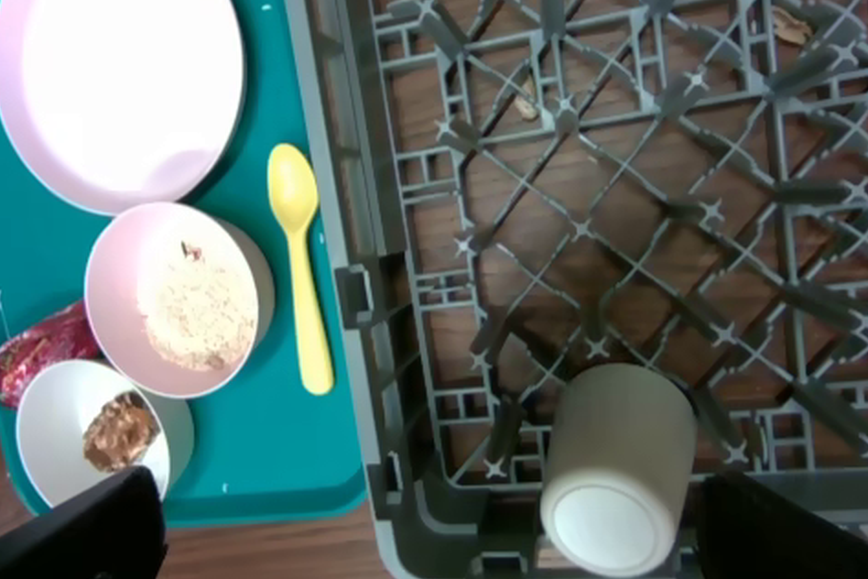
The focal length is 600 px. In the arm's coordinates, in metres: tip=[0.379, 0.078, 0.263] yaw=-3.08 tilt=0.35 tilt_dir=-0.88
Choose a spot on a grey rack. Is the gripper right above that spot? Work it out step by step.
Grey rack: pixel (546, 250)
Spot straight below the gripper: (524, 277)
Offset right in the picture ≈ 0.012 m
Offset up in the picture ≈ 0.016 m
Picture right, in the arm's axes = (cos(yaw), sin(yaw)) = (cos(-3.08), sin(-3.08)) = (-0.998, -0.062)
Picture up, in the arm's axes = (-sin(yaw), cos(yaw)) = (0.062, -0.998)
Move = offset right · picture right + offset up · picture up = 0.012 · (-0.998, -0.062) + 0.016 · (0.062, -0.998) = (-0.011, -0.017) m
Target = tip + move = (0.379, 0.078) + (-0.011, -0.017) = (0.368, 0.061) m
Length of the move = √((-0.011)² + (-0.017)²) = 0.02025 m
Lined up (within 0.02 m)? 0.02025 ≥ 0.02, so no
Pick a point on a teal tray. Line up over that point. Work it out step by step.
Teal tray: pixel (273, 471)
Spot straight below the gripper: (524, 277)
Offset right in the picture ≈ -0.169 m
Offset up in the picture ≈ -0.143 m
Picture right, in the arm's axes = (cos(yaw), sin(yaw)) = (cos(-3.08), sin(-3.08)) = (-0.998, -0.062)
Picture up, in the arm's axes = (-sin(yaw), cos(yaw)) = (0.062, -0.998)
Move = offset right · picture right + offset up · picture up = -0.169 · (-0.998, -0.062) + (-0.143) · (0.062, -0.998) = (0.160, 0.153) m
Target = tip + move = (0.379, 0.078) + (0.160, 0.153) = (0.539, 0.231) m
Length of the move = √(0.160² + 0.153²) = 0.221 m
Lined up before moving (within 0.02 m)? 0.221 ≥ 0.02, so no
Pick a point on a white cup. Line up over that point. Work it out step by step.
White cup: pixel (623, 429)
Spot straight below the gripper: (524, 277)
Offset right in the picture ≈ 0.051 m
Offset up in the picture ≈ -0.057 m
Picture right, in the arm's axes = (cos(yaw), sin(yaw)) = (cos(-3.08), sin(-3.08)) = (-0.998, -0.062)
Picture up, in the arm's axes = (-sin(yaw), cos(yaw)) = (0.062, -0.998)
Move = offset right · picture right + offset up · picture up = 0.051 · (-0.998, -0.062) + (-0.057) · (0.062, -0.998) = (-0.054, 0.054) m
Target = tip + move = (0.379, 0.078) + (-0.054, 0.054) = (0.325, 0.132) m
Length of the move = √((-0.054)² + 0.054²) = 0.076 m
Lined up before moving (within 0.02 m)? 0.076 ≥ 0.02, so no
